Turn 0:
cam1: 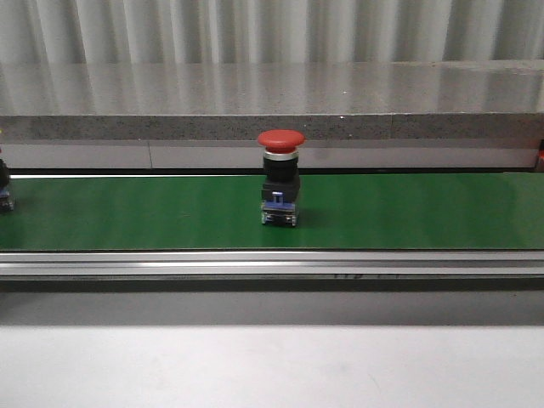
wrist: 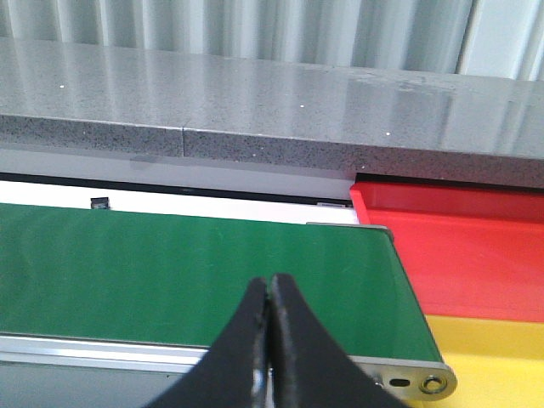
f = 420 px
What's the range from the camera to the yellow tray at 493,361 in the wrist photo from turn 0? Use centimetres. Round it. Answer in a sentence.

The yellow tray at 493,361 in the wrist photo from turn 0 lies at roughly 33 cm from the camera.

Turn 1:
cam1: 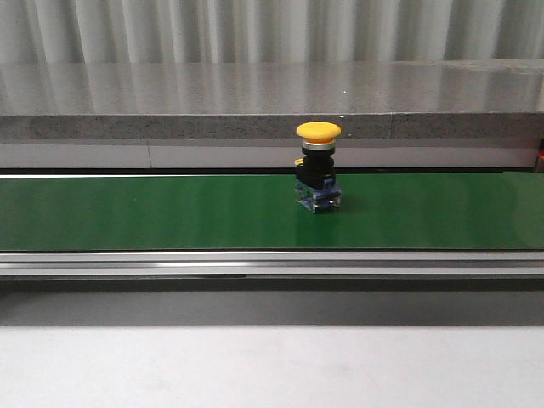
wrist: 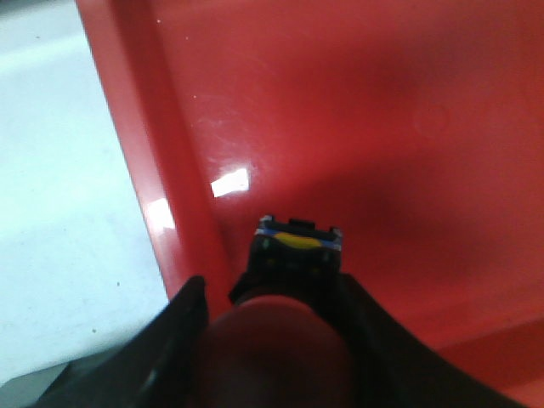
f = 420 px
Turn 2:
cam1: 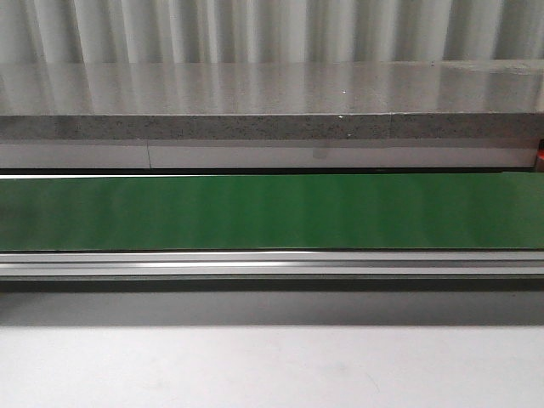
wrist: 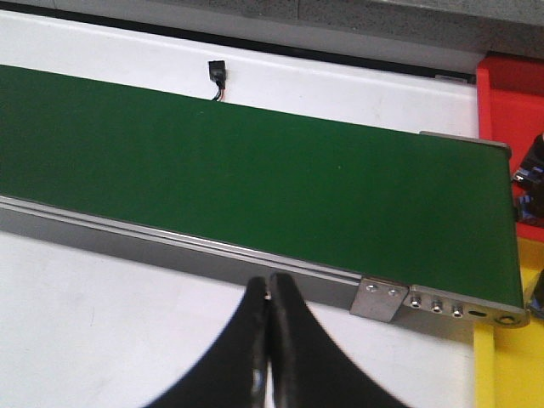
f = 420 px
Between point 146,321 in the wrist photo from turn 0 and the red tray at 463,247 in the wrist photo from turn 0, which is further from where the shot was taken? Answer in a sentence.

From the camera's viewpoint, the farther of the red tray at 463,247 in the wrist photo from turn 0 and point 146,321 in the wrist photo from turn 0 is the red tray at 463,247 in the wrist photo from turn 0.

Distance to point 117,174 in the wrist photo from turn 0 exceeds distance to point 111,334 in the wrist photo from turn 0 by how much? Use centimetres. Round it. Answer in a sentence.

Relative to point 111,334 in the wrist photo from turn 0, point 117,174 in the wrist photo from turn 0 is further back by 32 cm.

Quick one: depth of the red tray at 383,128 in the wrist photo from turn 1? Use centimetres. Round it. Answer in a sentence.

The distance between the lens and the red tray at 383,128 in the wrist photo from turn 1 is 20 cm.

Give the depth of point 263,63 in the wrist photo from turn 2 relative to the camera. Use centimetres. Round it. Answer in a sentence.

Point 263,63 in the wrist photo from turn 2 lies at roughly 55 cm from the camera.

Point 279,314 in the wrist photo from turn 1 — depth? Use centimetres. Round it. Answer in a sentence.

The z-distance from the camera to point 279,314 in the wrist photo from turn 1 is 10 cm.

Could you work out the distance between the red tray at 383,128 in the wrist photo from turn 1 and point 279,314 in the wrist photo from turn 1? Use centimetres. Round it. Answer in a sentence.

The estimated distance from point 279,314 in the wrist photo from turn 1 to the red tray at 383,128 in the wrist photo from turn 1 is 13 cm.

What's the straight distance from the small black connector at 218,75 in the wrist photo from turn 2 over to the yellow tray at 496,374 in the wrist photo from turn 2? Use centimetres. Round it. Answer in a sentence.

The direct distance between the small black connector at 218,75 in the wrist photo from turn 2 and the yellow tray at 496,374 in the wrist photo from turn 2 works out to 42 cm.

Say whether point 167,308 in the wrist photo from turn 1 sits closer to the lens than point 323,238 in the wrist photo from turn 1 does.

Yes.

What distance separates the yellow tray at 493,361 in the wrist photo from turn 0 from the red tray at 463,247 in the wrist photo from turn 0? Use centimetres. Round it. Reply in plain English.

Straight-line distance, the yellow tray at 493,361 in the wrist photo from turn 0 to the red tray at 463,247 in the wrist photo from turn 0: 18 cm.

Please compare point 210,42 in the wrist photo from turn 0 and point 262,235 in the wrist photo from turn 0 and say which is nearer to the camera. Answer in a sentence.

Between point 210,42 in the wrist photo from turn 0 and point 262,235 in the wrist photo from turn 0, the lens is nearest to point 262,235 in the wrist photo from turn 0.

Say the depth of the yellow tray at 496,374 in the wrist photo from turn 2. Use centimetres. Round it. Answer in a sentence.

The yellow tray at 496,374 in the wrist photo from turn 2 has a depth from the camera of 32 cm.

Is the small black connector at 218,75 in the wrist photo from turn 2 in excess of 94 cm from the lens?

No.

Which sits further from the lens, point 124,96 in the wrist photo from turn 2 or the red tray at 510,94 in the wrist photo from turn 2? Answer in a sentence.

For the red tray at 510,94 in the wrist photo from turn 2 versus point 124,96 in the wrist photo from turn 2, the deeper object is the red tray at 510,94 in the wrist photo from turn 2.

